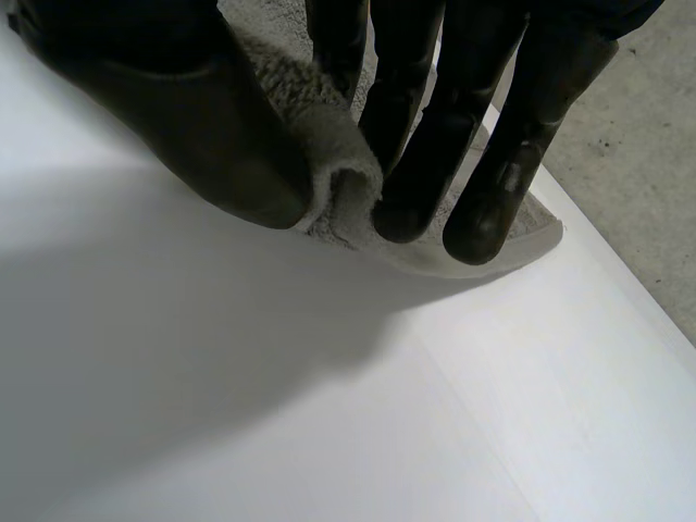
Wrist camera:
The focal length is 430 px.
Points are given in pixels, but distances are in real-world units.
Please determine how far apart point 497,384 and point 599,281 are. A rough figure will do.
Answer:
31 centimeters.
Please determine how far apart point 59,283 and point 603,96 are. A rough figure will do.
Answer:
67 centimeters.
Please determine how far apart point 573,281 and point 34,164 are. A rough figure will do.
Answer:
37 centimeters.
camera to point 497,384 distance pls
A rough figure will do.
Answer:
18 centimeters.
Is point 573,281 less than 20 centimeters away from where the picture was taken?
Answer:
No.
